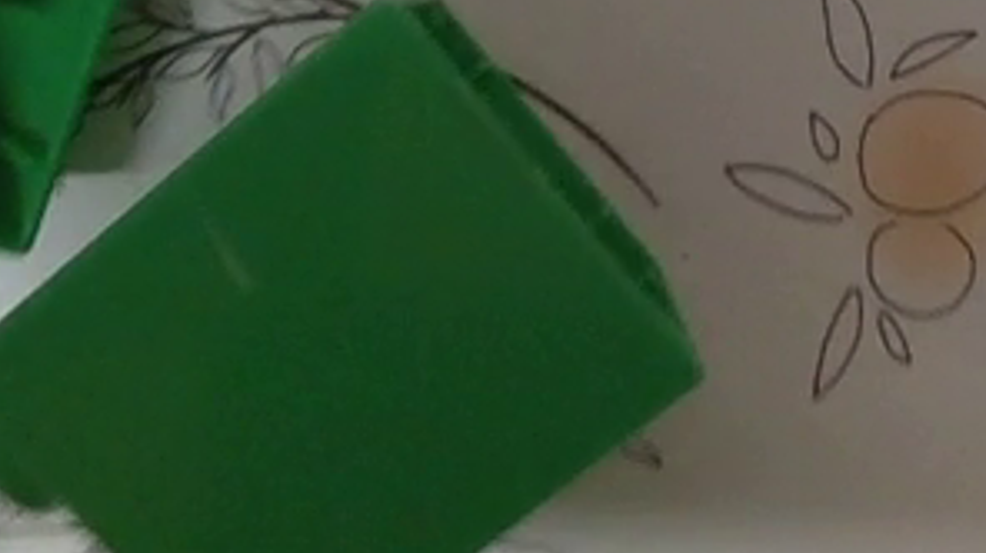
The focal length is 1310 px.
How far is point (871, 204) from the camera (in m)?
0.112
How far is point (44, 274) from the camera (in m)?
0.113
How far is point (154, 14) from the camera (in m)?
0.109
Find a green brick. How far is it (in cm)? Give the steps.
Location: (314, 391)
Edge pixels: (165, 180), (479, 552)
Size in the image = sqrt((479 - 165)^2 + (552 - 180)^2) = 487 px
Actual size: about 3.1 cm
Distance = focal length * actual size / size in the image = 1310 * 3.1 / 487 = 8.3 cm
